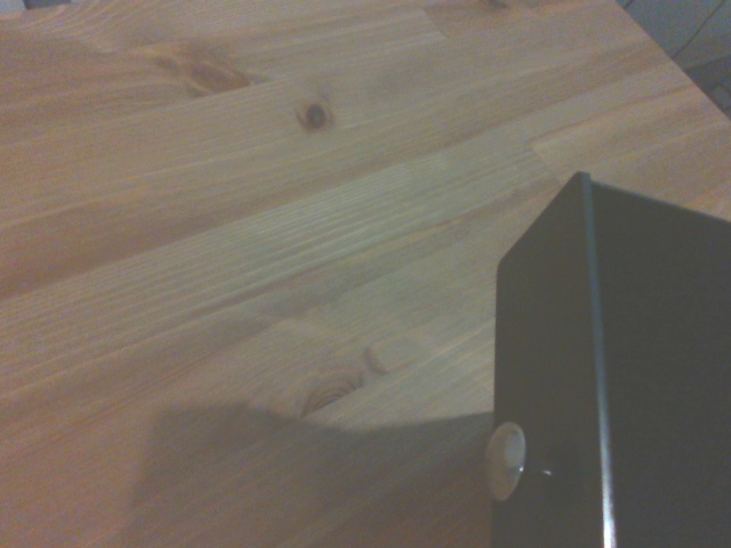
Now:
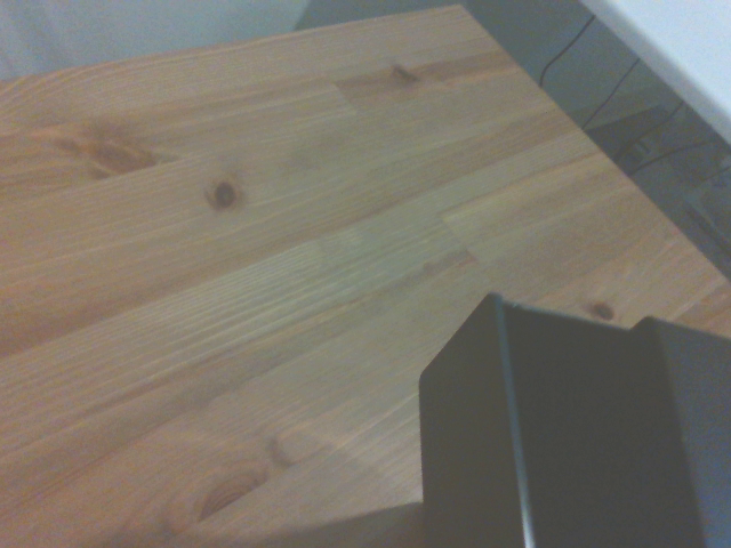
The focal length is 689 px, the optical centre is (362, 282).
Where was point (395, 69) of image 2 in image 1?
out of view
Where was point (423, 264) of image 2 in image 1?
[511, 190]
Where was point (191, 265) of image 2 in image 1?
[286, 182]
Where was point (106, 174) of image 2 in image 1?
[204, 92]
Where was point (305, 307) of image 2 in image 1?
[396, 227]
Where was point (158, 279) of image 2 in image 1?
[255, 194]
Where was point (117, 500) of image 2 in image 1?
[225, 395]
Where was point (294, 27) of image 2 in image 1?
out of view
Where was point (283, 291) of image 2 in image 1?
[374, 211]
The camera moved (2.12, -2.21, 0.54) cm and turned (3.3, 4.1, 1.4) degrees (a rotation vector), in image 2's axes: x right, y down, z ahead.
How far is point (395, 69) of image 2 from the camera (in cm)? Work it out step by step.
In image 1: out of view, so can't triangulate
Depth ≈ 51.6 cm
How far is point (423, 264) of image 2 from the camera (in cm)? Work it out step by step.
In image 1: (511, 190)
Lens distortion: small
Corrected for the turn = (511, 190) rotated by (-3.3, -4.1, -1.4) degrees = (458, 228)
Disparity in y = 228 − 264 = -36 px
Pixels from centre = 228 − 282 = -54 px
Depth = (focal length × move down − pixels from centre × move ahead) / disparity = (689 × (-2.21) − (-54) × 0.54) / (-36) = (-1522.69 − (-29.16)) / (-36) = -1493.53 / (-36) = 41.5 cm
